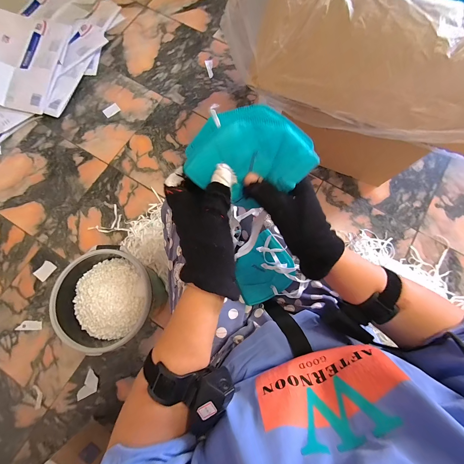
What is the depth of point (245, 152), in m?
0.233
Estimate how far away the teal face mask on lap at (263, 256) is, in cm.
40.1
